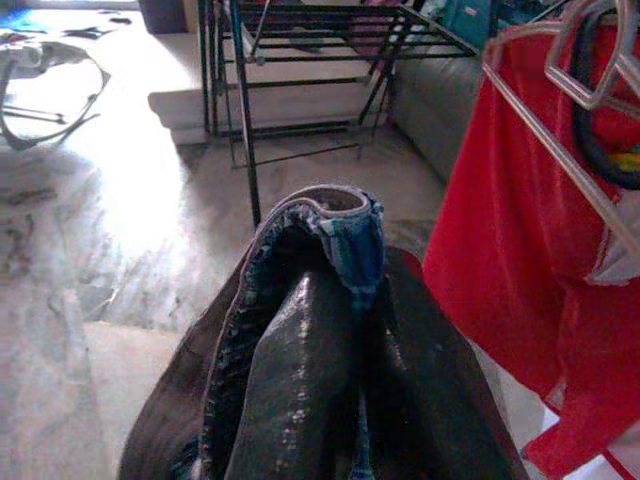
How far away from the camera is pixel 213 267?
1003 mm

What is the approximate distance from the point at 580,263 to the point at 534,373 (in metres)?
0.212

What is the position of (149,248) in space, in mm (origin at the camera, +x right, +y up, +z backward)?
(-434, -23, -1029)

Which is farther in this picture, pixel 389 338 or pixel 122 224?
pixel 122 224

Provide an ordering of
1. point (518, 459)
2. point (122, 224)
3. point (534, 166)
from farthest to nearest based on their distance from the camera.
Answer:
point (122, 224) → point (534, 166) → point (518, 459)

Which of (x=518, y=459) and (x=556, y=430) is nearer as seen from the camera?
(x=518, y=459)

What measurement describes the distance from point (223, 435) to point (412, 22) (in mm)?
1225

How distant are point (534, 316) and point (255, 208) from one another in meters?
0.506

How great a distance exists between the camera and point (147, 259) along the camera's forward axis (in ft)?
3.288

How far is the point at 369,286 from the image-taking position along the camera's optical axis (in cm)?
6.7

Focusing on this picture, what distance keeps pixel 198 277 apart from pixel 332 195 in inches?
37.65

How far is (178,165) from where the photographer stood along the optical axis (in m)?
1.290

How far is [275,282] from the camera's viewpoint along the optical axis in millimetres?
79

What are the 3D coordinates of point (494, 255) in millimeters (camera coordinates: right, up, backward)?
(240, -22, -555)

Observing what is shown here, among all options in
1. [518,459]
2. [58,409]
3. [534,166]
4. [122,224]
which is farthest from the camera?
[122,224]

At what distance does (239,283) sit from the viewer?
0.265ft

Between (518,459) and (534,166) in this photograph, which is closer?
(518,459)

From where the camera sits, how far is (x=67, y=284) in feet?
3.044

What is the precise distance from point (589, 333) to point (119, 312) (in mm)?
867

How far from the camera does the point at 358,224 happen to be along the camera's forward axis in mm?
65

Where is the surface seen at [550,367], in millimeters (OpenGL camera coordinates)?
(299, -167, -521)

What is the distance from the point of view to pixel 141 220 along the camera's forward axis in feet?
3.599

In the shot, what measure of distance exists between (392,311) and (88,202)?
125.6 centimetres
